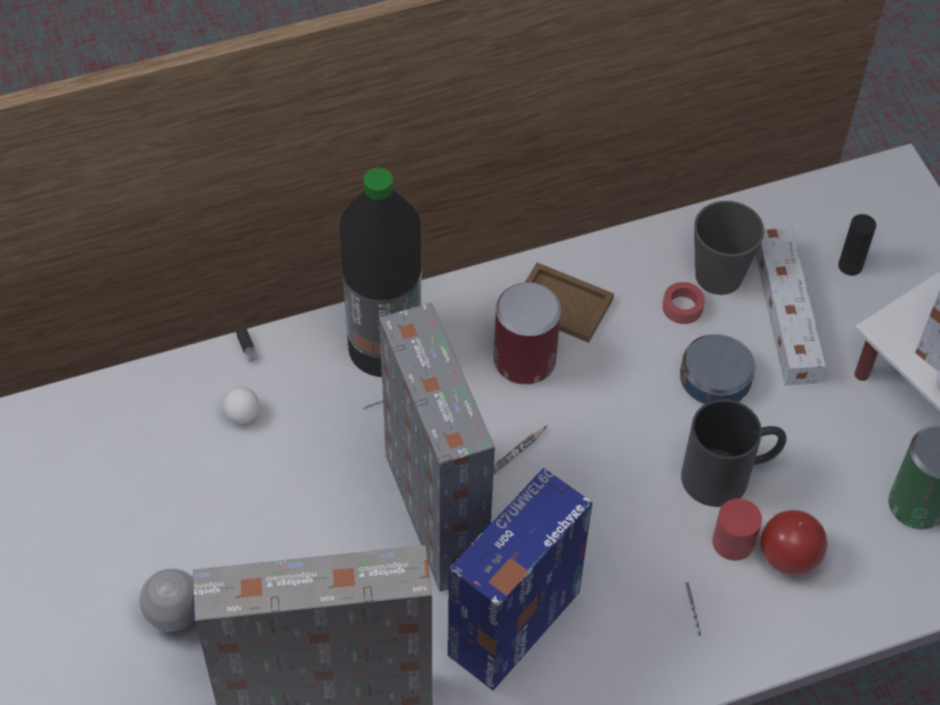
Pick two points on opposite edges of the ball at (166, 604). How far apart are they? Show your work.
Actual span ≈ 6.4 cm
Opposite edges: (165, 569), (167, 630)
Span in pixels = sqrt((167 - 165)^2 + (630 - 569)^2) = 61 px
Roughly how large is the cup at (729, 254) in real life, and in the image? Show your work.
Actual span ≈ 11.1 cm
Opposite edges: (729, 201), (729, 293)
Span in pixels = 293 - 201 = 92 px
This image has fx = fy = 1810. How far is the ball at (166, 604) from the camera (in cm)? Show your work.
Depth = focal length * actual span / span in pixels = 1810 * 6.4 / 61 = 189.9 cm
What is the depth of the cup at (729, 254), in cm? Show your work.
Depth = focal length * actual span / span in pixels = 1810 * 11.1 / 92 = 218.4 cm
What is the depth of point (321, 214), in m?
2.277
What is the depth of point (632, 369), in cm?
213.8
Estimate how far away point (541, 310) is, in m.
2.049
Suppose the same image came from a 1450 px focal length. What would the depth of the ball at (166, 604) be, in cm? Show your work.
Depth = focal length * actual span / span in pixels = 1450 * 6.4 / 61 = 152.1 cm
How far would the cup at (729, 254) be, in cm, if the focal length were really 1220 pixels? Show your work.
Depth = focal length * actual span / span in pixels = 1220 * 11.1 / 92 = 147.2 cm
